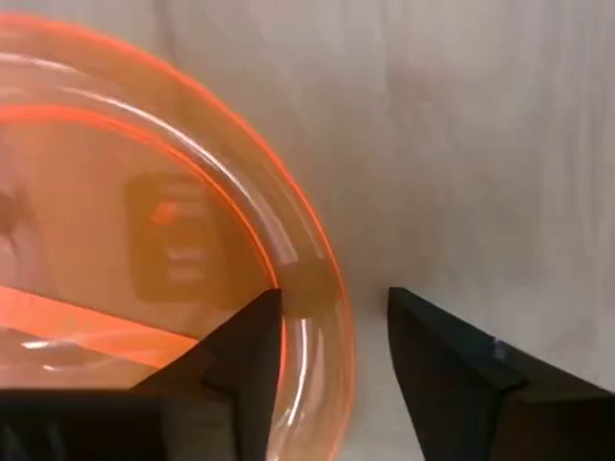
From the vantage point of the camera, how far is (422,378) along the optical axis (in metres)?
0.08

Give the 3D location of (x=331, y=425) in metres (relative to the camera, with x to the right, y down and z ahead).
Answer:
(0.007, 0.059, 0.125)

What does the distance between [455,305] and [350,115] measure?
5.9 cm

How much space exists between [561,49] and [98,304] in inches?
5.29

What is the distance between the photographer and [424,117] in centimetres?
10.2

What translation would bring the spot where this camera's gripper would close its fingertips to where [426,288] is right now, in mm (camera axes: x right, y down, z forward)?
(26, -3, 5)

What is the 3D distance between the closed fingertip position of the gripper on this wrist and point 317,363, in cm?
2.0

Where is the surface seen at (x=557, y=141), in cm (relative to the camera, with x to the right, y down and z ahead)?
(6.1, -2.2, 10.3)

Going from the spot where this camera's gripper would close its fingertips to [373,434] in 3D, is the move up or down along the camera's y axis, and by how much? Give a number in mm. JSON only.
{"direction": "down", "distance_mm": 44}

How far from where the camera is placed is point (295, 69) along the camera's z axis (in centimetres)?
9.9

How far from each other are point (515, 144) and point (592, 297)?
4.8 cm

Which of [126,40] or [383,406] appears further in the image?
[383,406]

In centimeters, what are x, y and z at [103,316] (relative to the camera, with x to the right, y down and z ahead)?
(-5.8, 2.5, 11.5)

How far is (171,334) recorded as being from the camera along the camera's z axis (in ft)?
0.38

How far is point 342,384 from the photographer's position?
4.76 inches

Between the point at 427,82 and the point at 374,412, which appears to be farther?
the point at 374,412

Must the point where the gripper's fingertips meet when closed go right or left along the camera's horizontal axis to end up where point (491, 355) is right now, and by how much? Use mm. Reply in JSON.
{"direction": "right", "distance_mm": 24}

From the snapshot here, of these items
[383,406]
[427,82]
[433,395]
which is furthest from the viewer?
[383,406]

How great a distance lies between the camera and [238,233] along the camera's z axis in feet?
0.35

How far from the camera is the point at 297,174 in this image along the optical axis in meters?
0.11

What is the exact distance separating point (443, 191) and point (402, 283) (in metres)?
0.03

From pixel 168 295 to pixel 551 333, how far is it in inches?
4.22

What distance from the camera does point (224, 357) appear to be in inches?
2.62

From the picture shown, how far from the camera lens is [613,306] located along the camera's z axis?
11.4cm

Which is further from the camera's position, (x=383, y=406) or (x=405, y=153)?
(x=383, y=406)

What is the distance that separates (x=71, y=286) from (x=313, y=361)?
71mm

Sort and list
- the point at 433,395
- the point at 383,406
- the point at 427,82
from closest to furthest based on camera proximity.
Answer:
the point at 433,395 → the point at 427,82 → the point at 383,406
